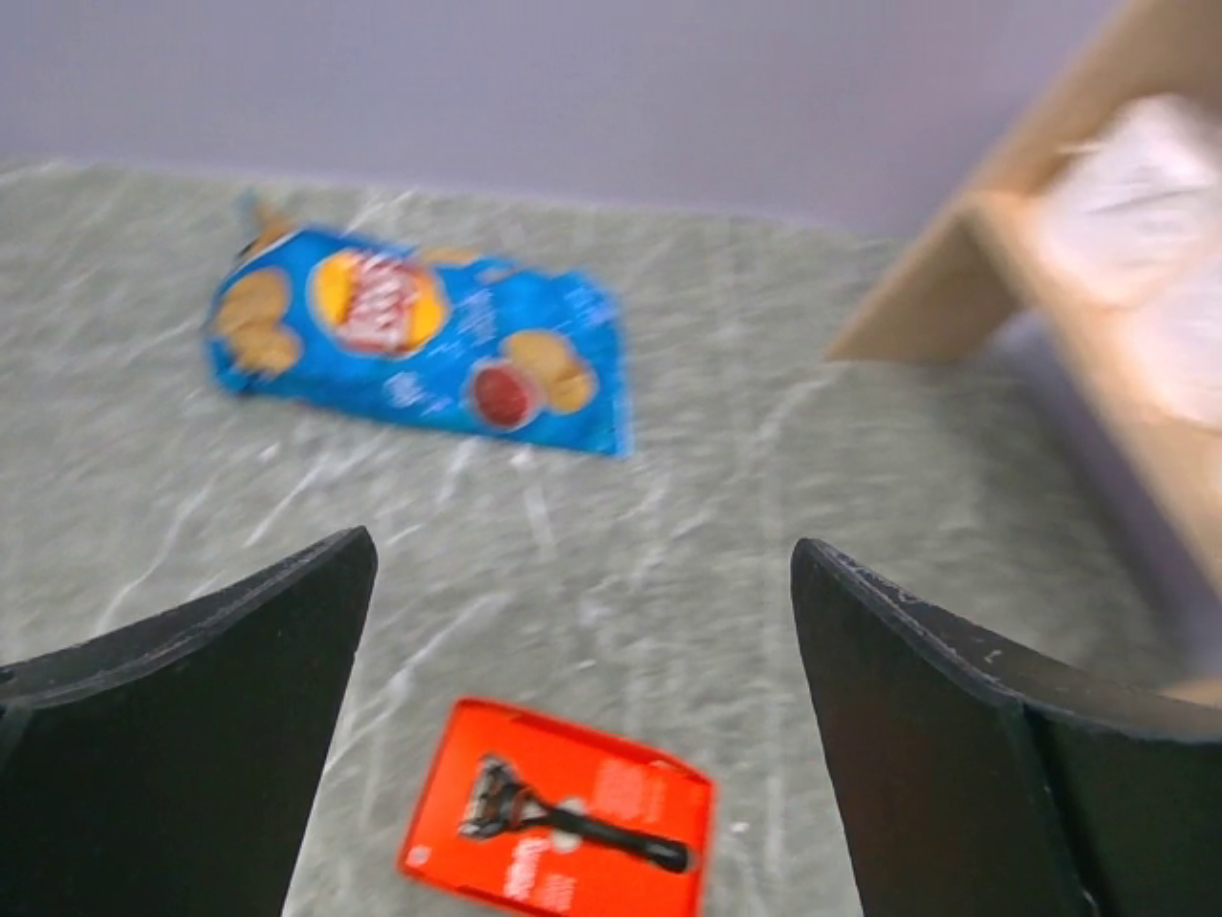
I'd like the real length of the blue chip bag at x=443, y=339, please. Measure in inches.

12.0 inches

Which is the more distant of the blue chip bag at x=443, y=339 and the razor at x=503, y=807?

the blue chip bag

